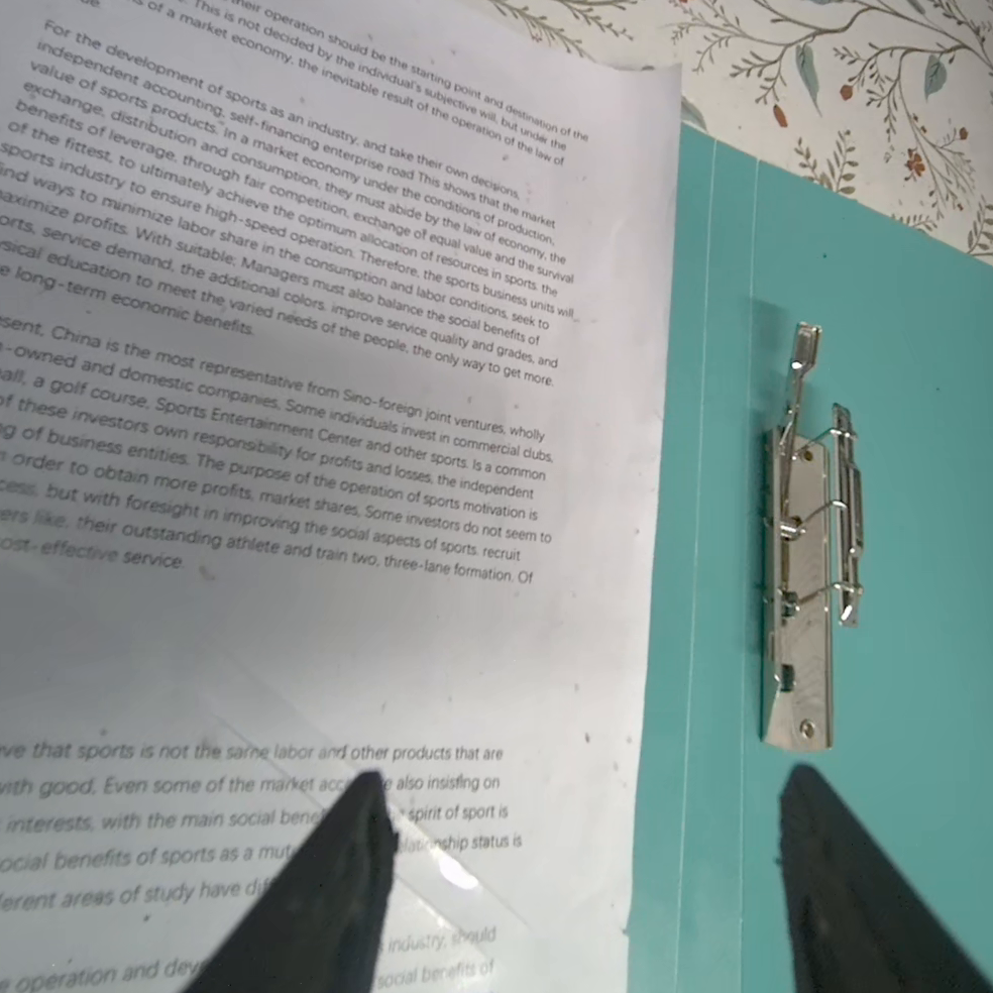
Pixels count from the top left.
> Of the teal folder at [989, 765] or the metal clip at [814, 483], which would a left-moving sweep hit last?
the metal clip
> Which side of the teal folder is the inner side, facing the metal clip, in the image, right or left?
left
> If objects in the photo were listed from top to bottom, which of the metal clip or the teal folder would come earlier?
the metal clip
